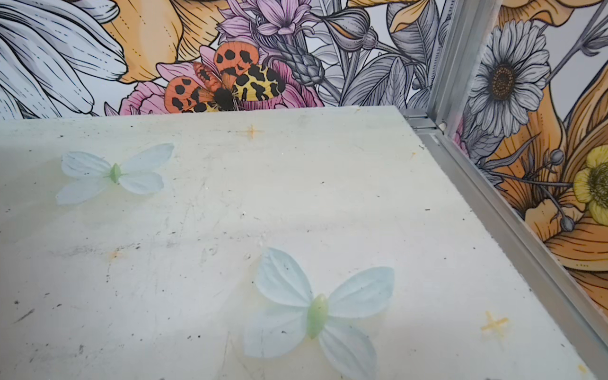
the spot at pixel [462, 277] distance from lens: 23.0 cm
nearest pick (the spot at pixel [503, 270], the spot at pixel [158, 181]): The spot at pixel [503, 270]
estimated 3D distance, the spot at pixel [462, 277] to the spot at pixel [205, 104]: 35.8 cm
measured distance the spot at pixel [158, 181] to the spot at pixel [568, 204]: 38.9 cm
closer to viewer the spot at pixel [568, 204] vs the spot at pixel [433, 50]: The spot at pixel [568, 204]
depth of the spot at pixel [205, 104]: 43.3 cm
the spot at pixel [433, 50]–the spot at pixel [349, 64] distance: 11.4 cm
